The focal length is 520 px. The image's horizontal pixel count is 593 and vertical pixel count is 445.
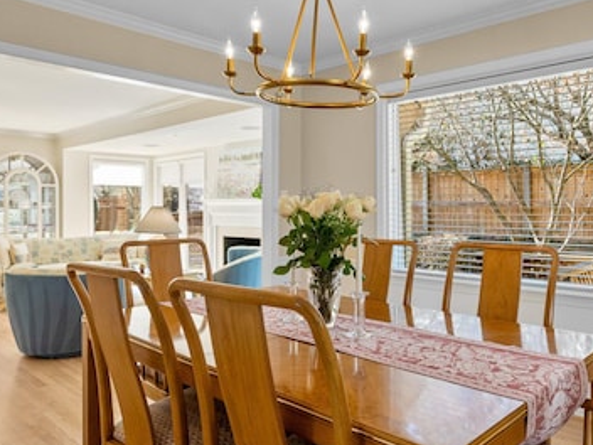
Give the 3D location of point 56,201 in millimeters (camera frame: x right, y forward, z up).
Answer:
(-3901, 8901, 360)

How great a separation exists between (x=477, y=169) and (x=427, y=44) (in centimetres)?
93

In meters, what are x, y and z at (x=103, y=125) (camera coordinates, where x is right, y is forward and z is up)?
(-2.67, 7.52, 1.37)

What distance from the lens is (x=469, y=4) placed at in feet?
9.74

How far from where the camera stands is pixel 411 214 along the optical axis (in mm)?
3759

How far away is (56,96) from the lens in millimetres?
5898

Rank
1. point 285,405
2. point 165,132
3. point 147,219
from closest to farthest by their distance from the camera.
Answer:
point 285,405 < point 147,219 < point 165,132

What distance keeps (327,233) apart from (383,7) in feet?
6.31

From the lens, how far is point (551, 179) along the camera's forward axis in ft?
9.79

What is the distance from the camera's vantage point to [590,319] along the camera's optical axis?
9.14 ft

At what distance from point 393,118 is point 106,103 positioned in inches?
150

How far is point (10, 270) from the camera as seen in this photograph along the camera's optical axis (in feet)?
14.4

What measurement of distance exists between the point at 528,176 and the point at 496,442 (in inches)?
91.9

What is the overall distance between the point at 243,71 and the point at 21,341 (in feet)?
9.01

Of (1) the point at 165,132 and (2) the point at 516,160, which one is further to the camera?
(1) the point at 165,132

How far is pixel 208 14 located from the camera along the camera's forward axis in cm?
326

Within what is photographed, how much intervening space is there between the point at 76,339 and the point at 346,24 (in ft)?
10.4

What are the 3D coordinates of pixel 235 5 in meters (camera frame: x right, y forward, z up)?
(-0.36, 3.11, 1.29)

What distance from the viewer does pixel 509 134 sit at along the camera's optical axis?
317 centimetres

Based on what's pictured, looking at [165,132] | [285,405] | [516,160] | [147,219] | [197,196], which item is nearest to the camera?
[285,405]

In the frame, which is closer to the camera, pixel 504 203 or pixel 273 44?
pixel 504 203

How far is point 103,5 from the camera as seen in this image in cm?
319

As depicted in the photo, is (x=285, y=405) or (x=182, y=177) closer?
(x=285, y=405)
